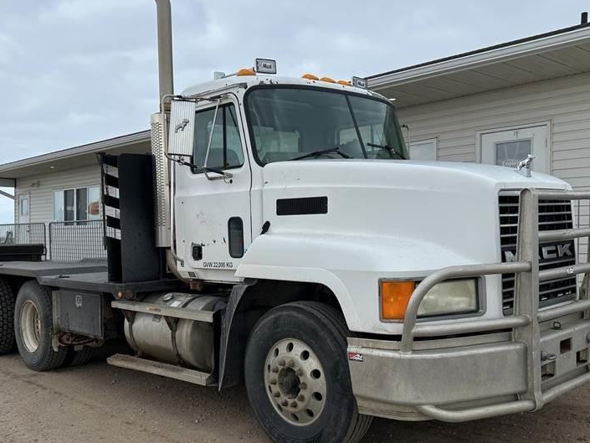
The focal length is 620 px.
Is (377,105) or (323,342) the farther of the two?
(377,105)

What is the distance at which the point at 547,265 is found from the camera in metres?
4.31

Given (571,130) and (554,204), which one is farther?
(571,130)

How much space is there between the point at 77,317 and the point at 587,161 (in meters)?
6.97

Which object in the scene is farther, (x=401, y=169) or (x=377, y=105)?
(x=377, y=105)

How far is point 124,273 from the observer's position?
575cm

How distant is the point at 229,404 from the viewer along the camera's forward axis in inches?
219

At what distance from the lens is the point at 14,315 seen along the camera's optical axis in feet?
24.7

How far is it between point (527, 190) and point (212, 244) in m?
2.52

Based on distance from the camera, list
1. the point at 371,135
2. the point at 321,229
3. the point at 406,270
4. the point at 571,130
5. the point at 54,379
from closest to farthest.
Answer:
the point at 406,270
the point at 321,229
the point at 371,135
the point at 54,379
the point at 571,130

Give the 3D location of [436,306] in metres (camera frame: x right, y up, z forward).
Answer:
(0.84, -0.51, 3.68)

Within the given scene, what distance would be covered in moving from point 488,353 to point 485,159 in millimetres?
6589

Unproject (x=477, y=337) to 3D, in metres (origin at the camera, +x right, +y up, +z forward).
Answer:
(1.10, -0.70, 3.72)

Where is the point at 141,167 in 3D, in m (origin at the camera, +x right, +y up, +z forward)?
(-1.47, 0.51, 5.94)

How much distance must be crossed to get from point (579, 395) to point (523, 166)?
2.70 metres

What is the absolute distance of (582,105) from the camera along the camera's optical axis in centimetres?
868

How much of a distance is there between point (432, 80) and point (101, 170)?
17.2 feet

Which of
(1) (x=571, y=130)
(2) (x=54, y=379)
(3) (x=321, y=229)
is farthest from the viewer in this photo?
(1) (x=571, y=130)

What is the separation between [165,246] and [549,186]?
339 cm

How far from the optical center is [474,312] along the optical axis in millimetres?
3774

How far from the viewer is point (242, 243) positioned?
16.1 feet

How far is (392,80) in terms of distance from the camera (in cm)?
918

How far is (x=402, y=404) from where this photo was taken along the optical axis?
3503 millimetres
